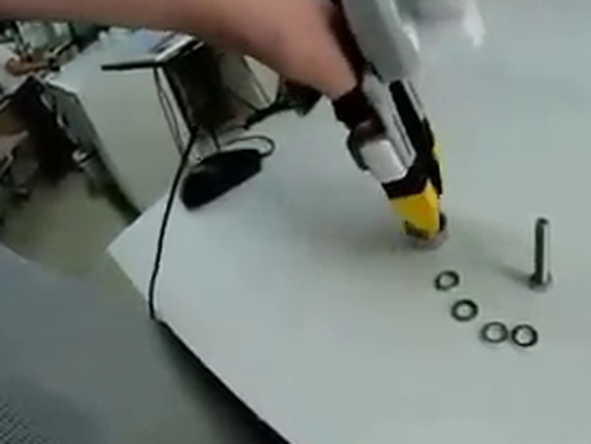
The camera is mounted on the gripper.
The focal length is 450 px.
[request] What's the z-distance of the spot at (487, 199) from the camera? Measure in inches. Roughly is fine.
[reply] 15 inches
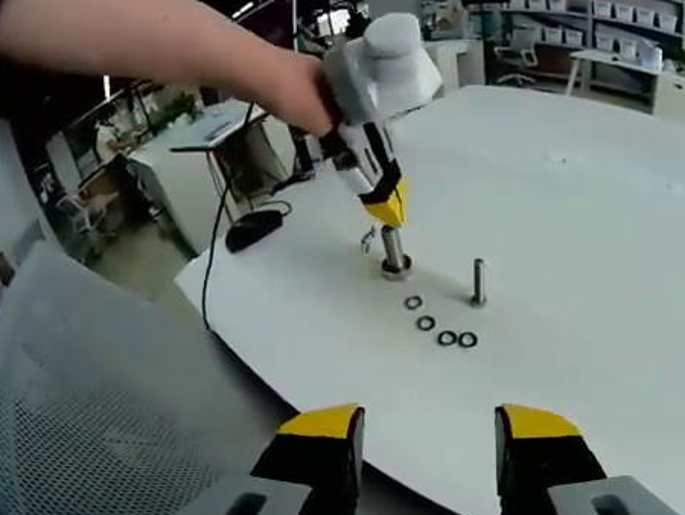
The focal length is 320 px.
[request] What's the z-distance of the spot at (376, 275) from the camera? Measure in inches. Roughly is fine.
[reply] 16 inches
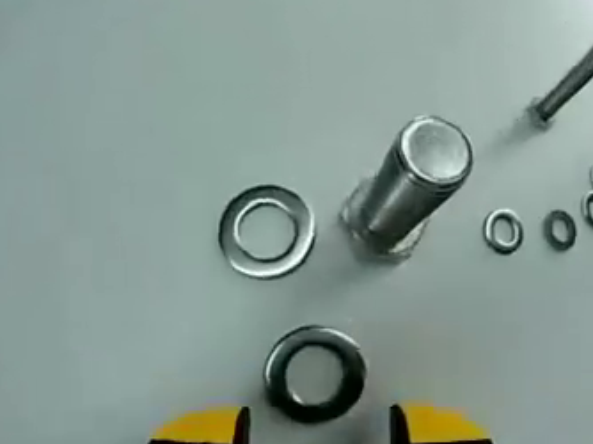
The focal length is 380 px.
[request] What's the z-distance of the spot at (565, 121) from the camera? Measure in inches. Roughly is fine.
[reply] 6 inches
